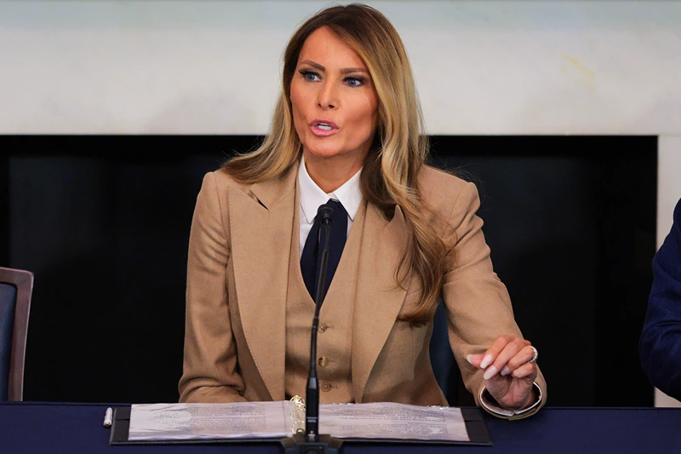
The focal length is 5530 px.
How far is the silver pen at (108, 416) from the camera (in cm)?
782.8
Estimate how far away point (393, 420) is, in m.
7.836
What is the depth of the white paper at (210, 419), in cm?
782.5
